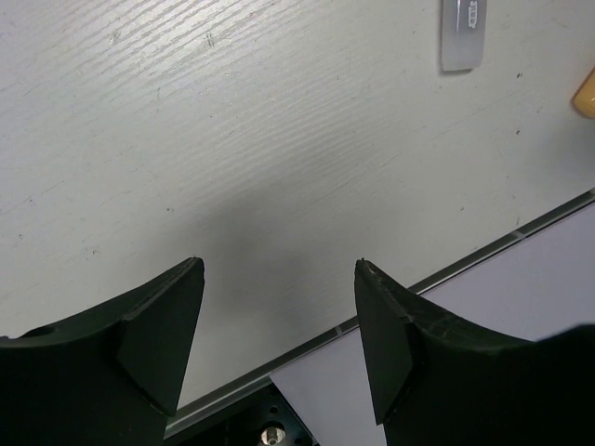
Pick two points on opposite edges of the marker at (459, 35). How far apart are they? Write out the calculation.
Real size ≈ 2.4 cm
Edges: (441, 35), (484, 36)
Size in pixels = √((484 − 441)² + (36 − 35)²) = 43 px
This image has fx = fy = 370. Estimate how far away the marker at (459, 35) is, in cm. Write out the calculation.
Distance from the camera = focal length × real size ÷ size in pixels = 370 × 2.4 ÷ 43 = 20.7 cm
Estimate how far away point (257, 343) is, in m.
0.27
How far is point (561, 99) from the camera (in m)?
0.23
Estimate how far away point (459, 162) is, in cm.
23.9
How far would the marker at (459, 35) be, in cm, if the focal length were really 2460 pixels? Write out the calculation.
Distance from the camera = focal length × real size ÷ size in pixels = 2460 × 2.4 ÷ 43 = 137.3 cm
